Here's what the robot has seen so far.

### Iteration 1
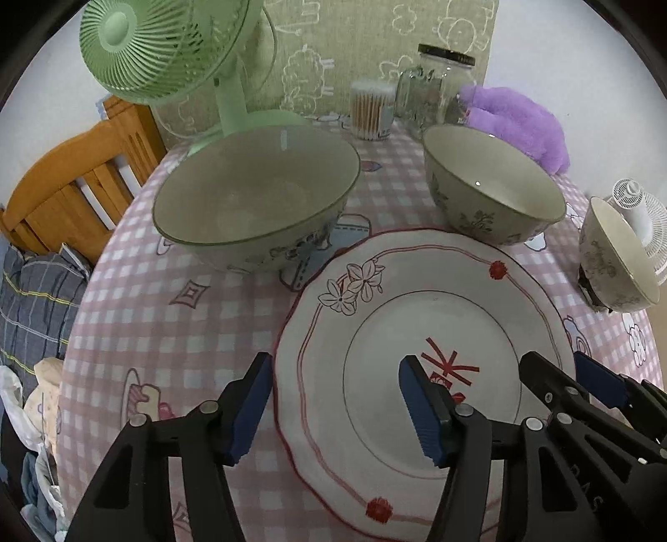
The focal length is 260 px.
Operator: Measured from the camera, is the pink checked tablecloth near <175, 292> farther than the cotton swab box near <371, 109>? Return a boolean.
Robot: False
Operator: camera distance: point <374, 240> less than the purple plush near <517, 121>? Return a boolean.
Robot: True
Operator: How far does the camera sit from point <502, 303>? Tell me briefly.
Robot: Looks like 14.4 centimetres.
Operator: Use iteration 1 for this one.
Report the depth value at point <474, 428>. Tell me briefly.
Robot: It's about 6.3 centimetres away.
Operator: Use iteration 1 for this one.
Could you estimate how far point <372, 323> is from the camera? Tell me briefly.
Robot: Point <372, 323> sits about 14.7 centimetres away.

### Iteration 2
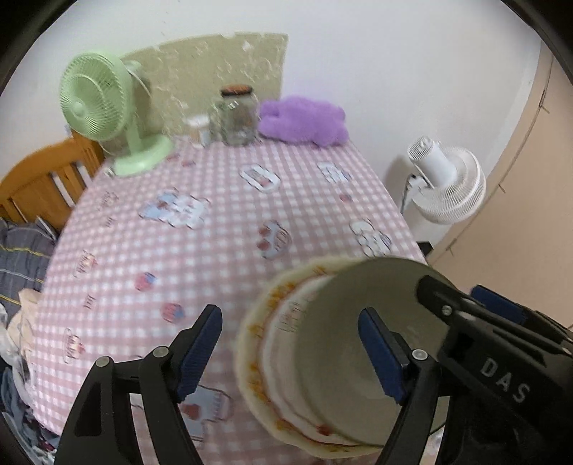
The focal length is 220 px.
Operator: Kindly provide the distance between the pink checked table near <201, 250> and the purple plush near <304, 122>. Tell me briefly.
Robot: Close to 38.1 centimetres.
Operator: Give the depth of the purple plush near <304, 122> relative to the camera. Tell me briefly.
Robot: The purple plush near <304, 122> sits about 45.8 centimetres away.
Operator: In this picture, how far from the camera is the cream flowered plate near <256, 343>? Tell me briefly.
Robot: Depth: 18.8 centimetres.
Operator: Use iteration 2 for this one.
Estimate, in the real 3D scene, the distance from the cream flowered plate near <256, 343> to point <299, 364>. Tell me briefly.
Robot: Just about 9.0 centimetres.
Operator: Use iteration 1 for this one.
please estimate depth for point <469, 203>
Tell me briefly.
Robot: Point <469, 203> sits about 13.7 centimetres away.
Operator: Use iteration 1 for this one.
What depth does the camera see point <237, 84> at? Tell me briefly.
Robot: It's about 20.8 centimetres away.
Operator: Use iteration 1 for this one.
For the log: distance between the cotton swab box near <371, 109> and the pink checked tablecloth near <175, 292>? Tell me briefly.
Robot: approx 28.6 centimetres
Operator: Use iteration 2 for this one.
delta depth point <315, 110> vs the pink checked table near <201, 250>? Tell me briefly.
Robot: Close to 15.1 centimetres.
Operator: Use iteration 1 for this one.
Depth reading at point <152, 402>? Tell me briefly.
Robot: 12.5 centimetres or so.
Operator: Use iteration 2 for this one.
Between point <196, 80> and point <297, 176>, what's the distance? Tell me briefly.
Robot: Just about 37.5 centimetres.
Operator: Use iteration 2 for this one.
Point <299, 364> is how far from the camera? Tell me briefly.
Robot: Depth: 10.9 centimetres.
